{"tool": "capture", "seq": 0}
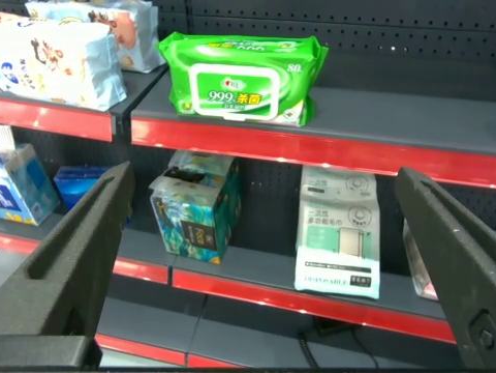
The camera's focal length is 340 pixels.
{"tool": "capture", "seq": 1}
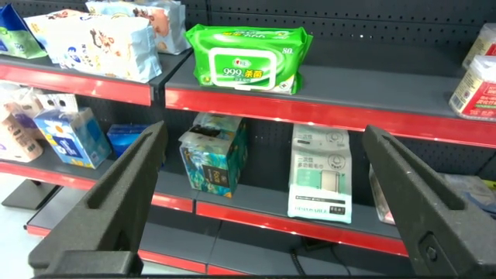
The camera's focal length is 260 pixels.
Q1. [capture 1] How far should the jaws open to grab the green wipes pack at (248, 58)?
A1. 10.5 cm

